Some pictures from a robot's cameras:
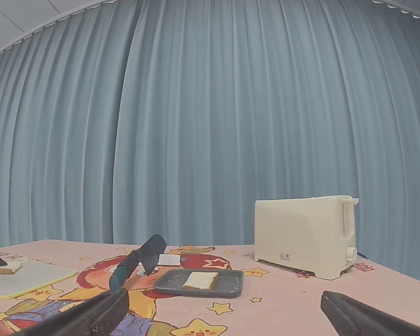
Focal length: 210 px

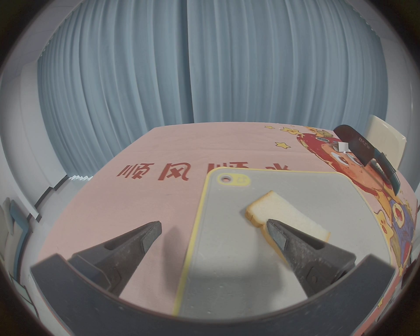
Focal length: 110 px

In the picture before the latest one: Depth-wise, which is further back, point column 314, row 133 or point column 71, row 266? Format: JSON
{"result": "point column 314, row 133"}

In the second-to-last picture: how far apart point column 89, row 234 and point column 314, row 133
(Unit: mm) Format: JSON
{"result_mm": 1653}

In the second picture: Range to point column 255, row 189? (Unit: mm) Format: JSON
{"result_mm": 132}

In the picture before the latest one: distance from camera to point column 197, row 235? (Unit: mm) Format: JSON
{"result_mm": 1200}

